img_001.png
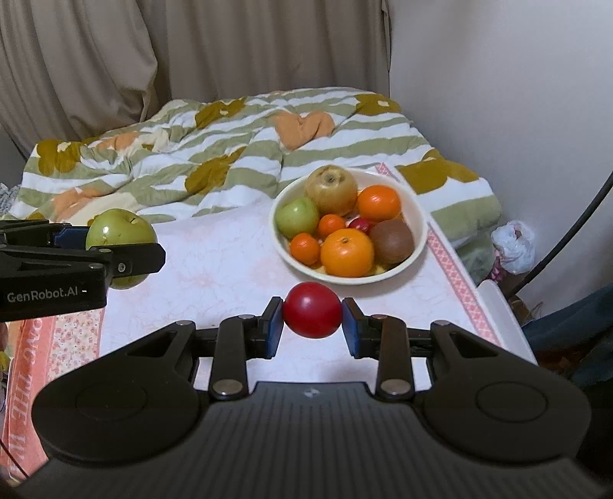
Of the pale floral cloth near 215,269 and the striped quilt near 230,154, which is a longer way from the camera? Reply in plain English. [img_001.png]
Looks like the striped quilt.
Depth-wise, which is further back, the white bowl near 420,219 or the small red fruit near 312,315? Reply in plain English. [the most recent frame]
The white bowl is farther.
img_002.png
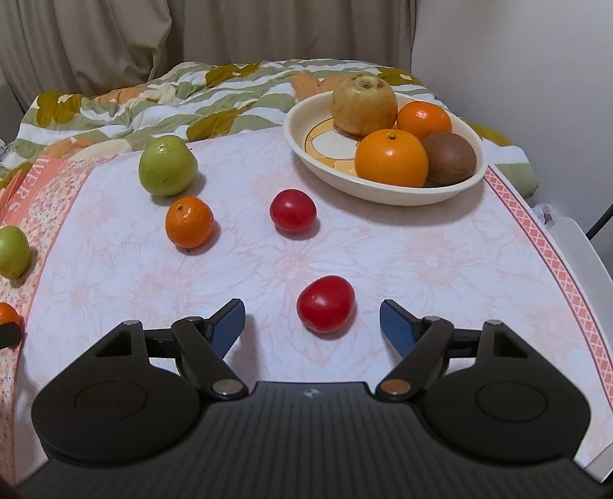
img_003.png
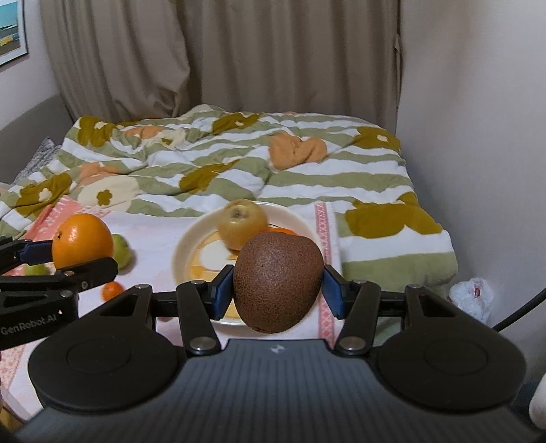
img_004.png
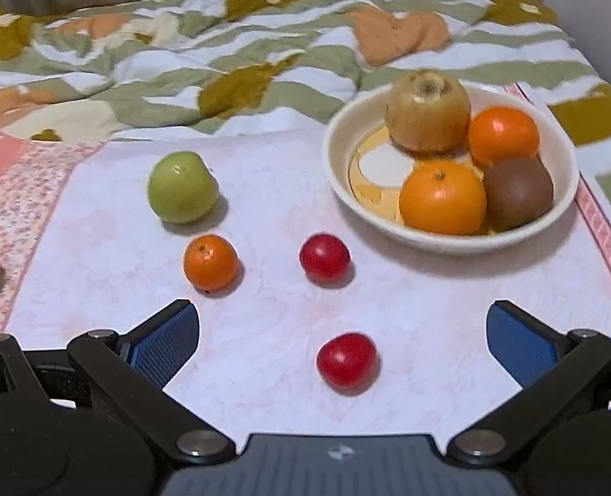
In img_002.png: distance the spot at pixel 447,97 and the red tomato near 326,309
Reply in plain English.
1135mm
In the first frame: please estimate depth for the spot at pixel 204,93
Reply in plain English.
Estimated at 1253mm.
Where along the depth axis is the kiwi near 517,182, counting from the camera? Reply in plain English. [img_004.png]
That's 293mm.
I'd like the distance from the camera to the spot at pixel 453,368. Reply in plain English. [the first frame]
About 60mm from the camera.
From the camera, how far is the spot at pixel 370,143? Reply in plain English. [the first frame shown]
It's 844mm away.
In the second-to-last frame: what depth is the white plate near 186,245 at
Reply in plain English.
345mm or so.
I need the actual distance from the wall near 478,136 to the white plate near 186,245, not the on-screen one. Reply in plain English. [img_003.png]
approx 786mm
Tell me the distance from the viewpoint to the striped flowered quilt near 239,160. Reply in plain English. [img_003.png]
Maybe 890mm.
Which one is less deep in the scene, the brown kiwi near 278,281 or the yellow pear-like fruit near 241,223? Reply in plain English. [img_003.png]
The brown kiwi, I think.
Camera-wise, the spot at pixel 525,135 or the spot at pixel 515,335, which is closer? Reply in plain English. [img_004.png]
I'd say the spot at pixel 515,335.
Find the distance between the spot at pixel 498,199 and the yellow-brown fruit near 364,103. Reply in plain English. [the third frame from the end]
Roughly 161mm in a straight line.
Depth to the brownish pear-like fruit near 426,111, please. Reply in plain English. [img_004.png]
The brownish pear-like fruit near 426,111 sits about 345mm away.
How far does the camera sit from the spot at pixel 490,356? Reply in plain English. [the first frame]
65mm or so.
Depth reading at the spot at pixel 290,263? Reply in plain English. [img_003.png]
Close to 121mm.
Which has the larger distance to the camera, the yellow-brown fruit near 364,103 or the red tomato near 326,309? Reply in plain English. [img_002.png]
The yellow-brown fruit is further away.
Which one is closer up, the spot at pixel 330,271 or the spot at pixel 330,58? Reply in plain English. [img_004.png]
It's the spot at pixel 330,271.
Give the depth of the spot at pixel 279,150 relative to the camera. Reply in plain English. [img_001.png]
822mm from the camera.
